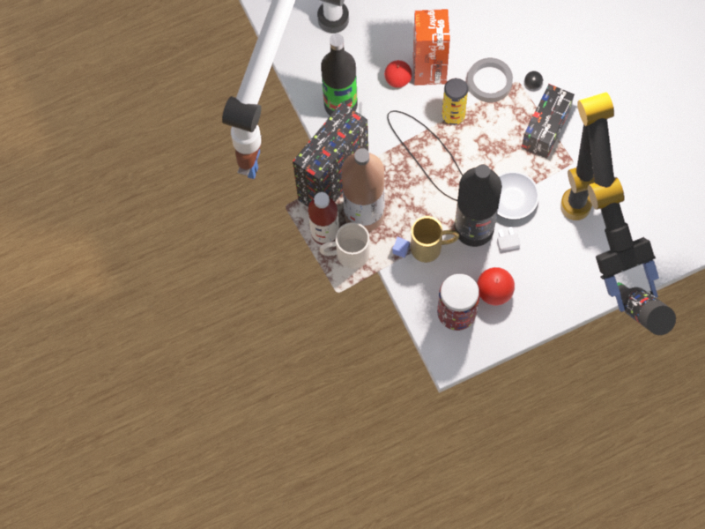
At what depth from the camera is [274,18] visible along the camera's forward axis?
291.3 cm

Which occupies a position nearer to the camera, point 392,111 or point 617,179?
point 617,179

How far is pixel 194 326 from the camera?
164.01 inches

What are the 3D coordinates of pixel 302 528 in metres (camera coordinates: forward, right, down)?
(3.970, -0.131, 0.692)

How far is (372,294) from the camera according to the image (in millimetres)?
4187

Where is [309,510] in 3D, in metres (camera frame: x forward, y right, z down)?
(3.986, -0.113, 0.646)

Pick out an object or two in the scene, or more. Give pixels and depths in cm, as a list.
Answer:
- bowl [517,195]: 330.9 cm

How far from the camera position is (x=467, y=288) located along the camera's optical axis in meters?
3.10

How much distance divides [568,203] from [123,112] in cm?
162.5

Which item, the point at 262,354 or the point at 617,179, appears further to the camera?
the point at 262,354

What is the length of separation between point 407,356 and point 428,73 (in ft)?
3.35

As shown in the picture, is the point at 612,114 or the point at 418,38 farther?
the point at 418,38

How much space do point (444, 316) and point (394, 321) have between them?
39.61 inches

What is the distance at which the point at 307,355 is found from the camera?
13.551ft

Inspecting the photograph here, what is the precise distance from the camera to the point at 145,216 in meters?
4.28

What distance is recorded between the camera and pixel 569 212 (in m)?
3.26

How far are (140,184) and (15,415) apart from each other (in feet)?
2.43

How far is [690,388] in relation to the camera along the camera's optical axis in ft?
13.37
